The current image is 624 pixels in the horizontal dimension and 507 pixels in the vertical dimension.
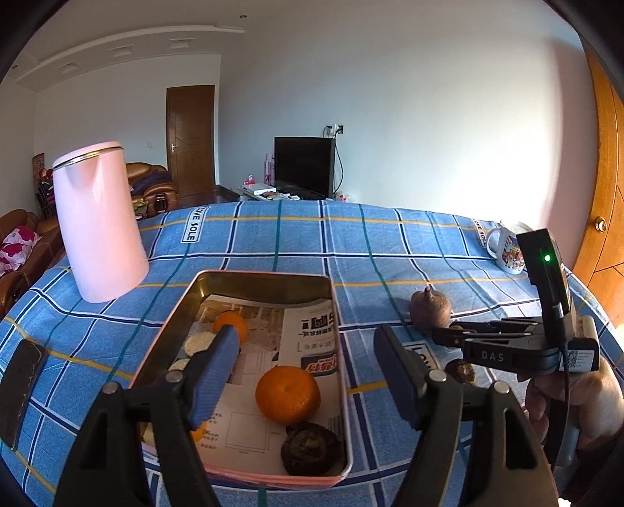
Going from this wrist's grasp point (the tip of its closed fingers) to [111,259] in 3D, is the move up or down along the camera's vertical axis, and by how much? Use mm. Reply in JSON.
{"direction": "up", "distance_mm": 45}

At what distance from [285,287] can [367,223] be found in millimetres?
238

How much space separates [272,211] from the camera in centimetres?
42.2

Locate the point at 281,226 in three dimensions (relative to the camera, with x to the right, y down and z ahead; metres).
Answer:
(-0.041, -0.071, 0.407)

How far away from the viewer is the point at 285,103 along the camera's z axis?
6.373 feet

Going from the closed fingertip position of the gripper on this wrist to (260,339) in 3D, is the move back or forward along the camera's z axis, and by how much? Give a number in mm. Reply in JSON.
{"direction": "forward", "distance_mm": 99}

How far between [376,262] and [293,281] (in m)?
0.18

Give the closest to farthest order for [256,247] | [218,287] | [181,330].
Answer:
[181,330], [218,287], [256,247]

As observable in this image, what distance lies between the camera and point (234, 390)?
175 mm

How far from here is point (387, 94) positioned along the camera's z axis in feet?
3.74

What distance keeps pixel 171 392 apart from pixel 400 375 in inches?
3.13

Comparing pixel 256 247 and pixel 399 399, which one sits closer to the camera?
pixel 399 399

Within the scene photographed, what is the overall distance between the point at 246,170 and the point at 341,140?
181.3cm

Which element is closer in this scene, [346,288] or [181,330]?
[181,330]

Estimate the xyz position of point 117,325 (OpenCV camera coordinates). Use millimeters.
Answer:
(-228, 70, 216)

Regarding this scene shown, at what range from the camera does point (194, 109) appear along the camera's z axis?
3.17 meters

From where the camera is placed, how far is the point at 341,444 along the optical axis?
0.406ft

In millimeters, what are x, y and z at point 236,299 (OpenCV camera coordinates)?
(-82, 39, 273)

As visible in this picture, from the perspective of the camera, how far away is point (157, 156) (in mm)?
3145

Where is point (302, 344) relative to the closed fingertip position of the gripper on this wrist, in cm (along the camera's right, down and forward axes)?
(-0.2, 4.1, 9.3)

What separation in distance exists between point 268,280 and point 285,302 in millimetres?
35

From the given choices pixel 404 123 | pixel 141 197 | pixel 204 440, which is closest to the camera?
pixel 204 440

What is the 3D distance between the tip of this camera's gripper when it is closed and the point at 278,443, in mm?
96

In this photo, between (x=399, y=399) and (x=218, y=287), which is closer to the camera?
(x=399, y=399)

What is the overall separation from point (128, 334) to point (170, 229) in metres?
0.24

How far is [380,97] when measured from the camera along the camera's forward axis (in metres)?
1.19

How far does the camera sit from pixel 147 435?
0.12 metres
